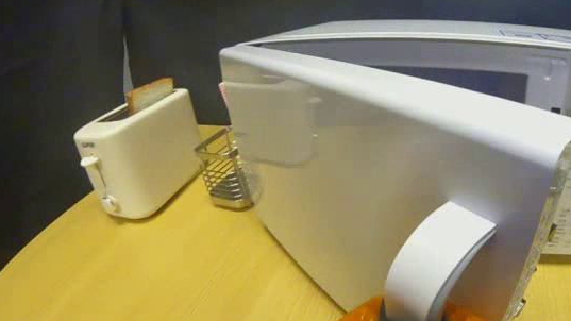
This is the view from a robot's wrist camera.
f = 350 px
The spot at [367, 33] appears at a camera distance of 0.28 meters.
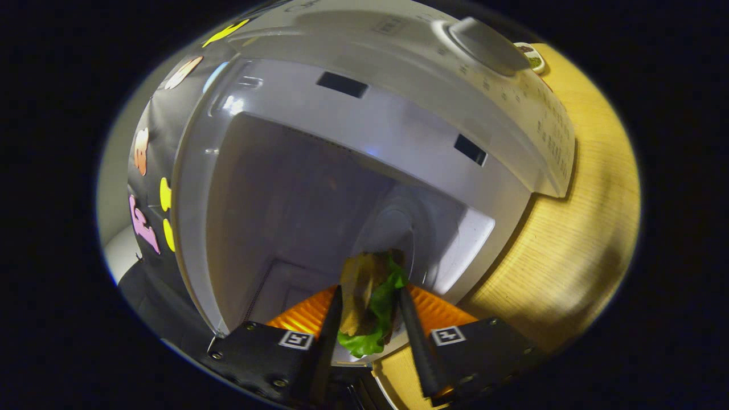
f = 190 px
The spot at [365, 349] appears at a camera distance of 0.10 meters.
